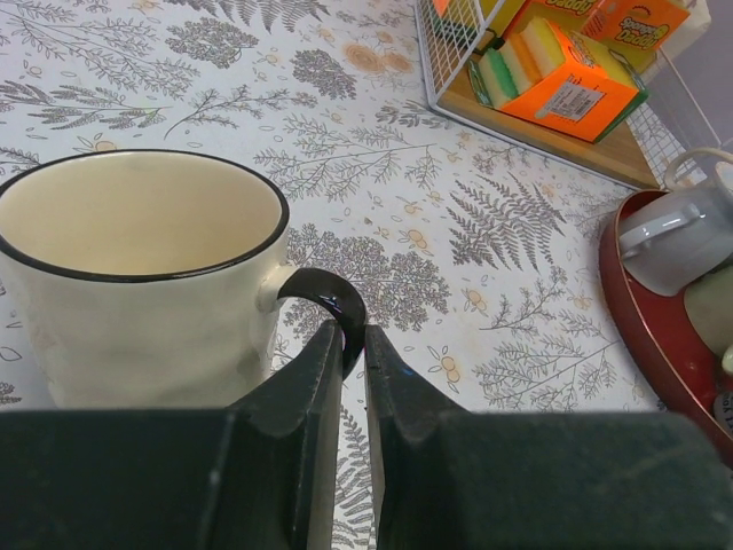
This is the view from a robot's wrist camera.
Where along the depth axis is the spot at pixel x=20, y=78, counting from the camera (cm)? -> 25.7 cm
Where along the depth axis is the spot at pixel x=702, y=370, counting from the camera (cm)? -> 37.3 cm
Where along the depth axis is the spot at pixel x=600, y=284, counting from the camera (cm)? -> 38.3 cm
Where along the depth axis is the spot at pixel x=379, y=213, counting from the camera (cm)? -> 31.9 cm
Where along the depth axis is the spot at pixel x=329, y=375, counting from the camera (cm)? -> 10.3 cm
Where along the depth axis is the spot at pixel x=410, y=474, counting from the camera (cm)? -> 4.8 cm
